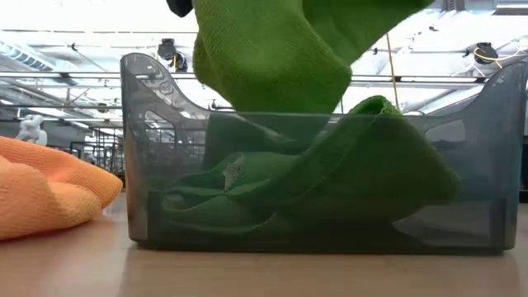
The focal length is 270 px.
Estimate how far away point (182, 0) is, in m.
0.27
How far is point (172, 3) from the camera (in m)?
0.26
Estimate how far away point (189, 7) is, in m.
0.27
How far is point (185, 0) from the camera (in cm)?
27.0
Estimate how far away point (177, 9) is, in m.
0.26
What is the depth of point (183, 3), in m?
0.27
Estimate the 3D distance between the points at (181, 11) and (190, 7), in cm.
1.4
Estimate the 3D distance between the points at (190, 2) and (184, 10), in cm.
1.2
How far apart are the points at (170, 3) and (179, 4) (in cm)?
1.0
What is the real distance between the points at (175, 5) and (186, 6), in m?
0.02
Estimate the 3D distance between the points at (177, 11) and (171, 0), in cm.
1.2
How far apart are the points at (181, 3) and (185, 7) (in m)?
0.005
